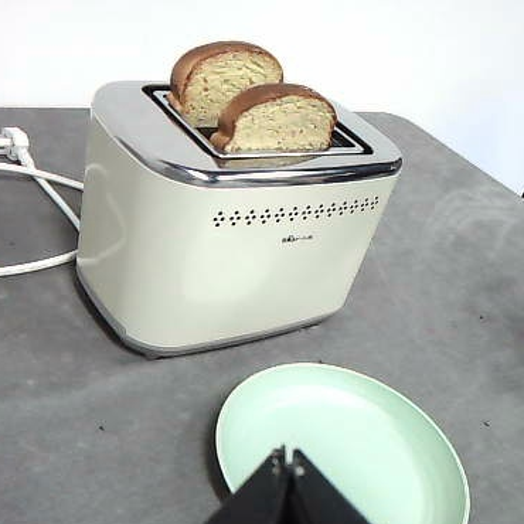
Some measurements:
> Robot, is the plate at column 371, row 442 under 70 centimetres from your finger tips? True or false?
true
> Lining up with the bread at column 214, row 71 — what's the left/right and up/down move for the gripper?
left: 5.6 centimetres, then up: 9.2 centimetres
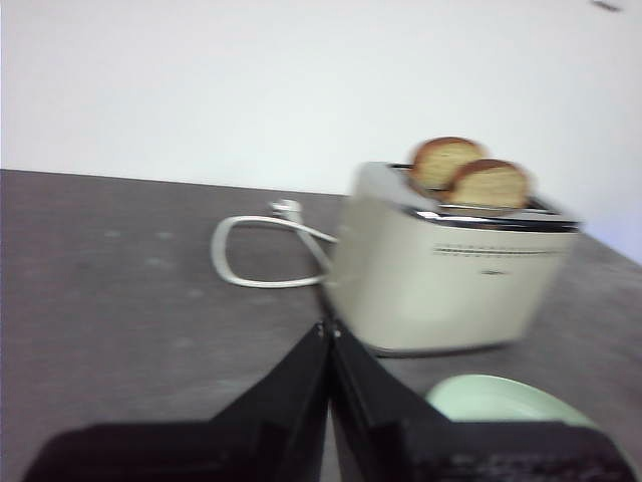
> Robot, is the toaster under 20 centimetres from your finger tips? True or false?
false
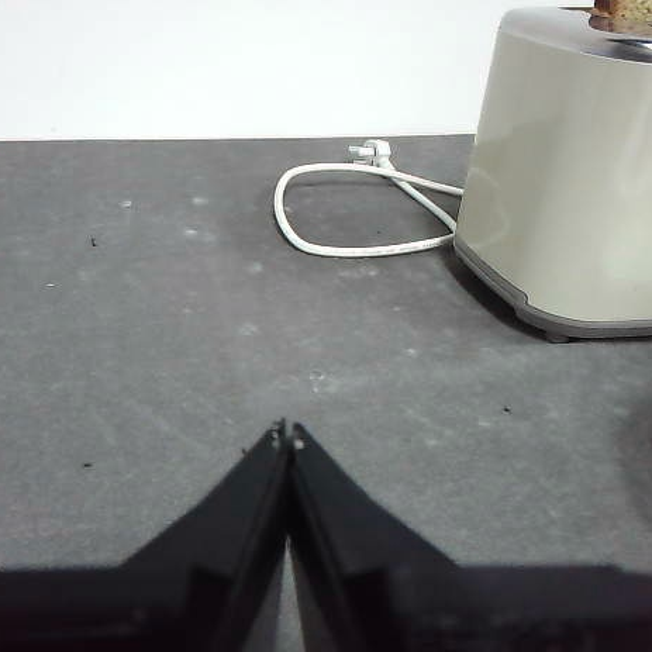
> Robot, is the toaster under 20 centimetres from your finger tips? True or false?
false
